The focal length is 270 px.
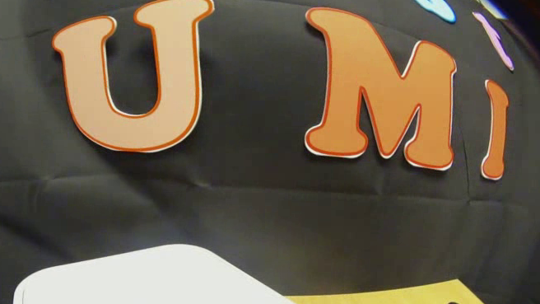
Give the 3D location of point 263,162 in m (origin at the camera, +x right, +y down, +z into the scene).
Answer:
(-0.011, 0.022, 0.481)

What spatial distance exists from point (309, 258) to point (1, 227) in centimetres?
77.1

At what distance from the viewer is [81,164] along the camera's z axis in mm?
434

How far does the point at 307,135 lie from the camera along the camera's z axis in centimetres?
47.5

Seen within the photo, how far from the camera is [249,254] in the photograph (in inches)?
20.56

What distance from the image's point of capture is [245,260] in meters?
0.525

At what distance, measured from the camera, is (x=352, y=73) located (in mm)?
461

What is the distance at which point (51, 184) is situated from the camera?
16.38 inches

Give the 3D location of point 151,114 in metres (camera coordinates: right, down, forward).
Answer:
(-0.200, -0.080, 0.428)

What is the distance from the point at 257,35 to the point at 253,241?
0.454m

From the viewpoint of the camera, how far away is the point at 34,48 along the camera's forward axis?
37.3 centimetres

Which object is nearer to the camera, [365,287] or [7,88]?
[7,88]

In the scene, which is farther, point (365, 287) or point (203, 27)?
point (365, 287)

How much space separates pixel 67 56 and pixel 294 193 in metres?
0.551

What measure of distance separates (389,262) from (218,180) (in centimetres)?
49.1

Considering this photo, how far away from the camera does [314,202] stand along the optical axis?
1.676 feet

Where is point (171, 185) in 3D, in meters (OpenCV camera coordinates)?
(-0.186, 0.071, 0.471)

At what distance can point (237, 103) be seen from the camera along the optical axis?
45.2 centimetres

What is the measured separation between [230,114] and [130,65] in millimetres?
212

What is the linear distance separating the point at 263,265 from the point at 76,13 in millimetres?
753
